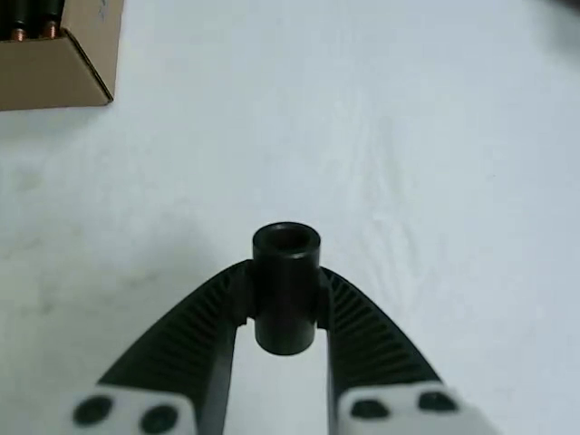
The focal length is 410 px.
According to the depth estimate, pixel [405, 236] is 8.1 inches from the camera.
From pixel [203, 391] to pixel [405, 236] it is 5.8 inches.
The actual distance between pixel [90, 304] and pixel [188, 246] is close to 2.0 inches.
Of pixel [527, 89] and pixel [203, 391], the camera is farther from pixel [527, 89].
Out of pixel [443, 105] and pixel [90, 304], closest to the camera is pixel [90, 304].
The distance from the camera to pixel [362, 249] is 8.0 inches.
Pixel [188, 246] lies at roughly 8.0 inches from the camera.
